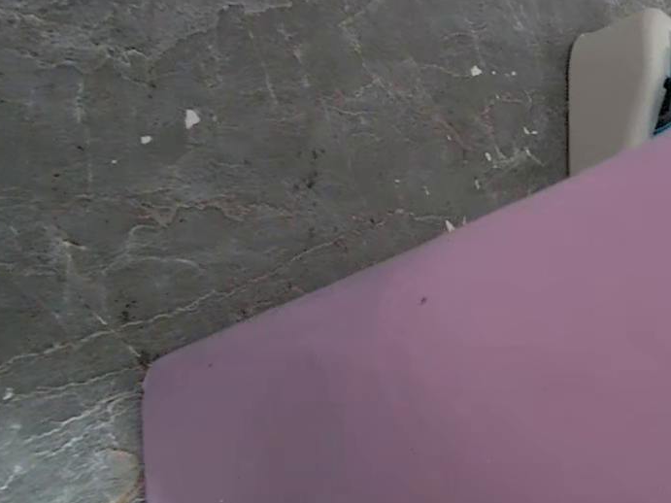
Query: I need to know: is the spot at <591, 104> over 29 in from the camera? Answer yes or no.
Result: No
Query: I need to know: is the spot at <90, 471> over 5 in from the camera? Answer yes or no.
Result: Yes
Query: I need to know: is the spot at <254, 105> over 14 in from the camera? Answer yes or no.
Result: No
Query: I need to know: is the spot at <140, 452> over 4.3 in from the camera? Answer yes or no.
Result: Yes
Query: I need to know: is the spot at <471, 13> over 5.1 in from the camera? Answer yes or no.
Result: Yes
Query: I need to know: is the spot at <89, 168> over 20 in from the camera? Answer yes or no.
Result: No
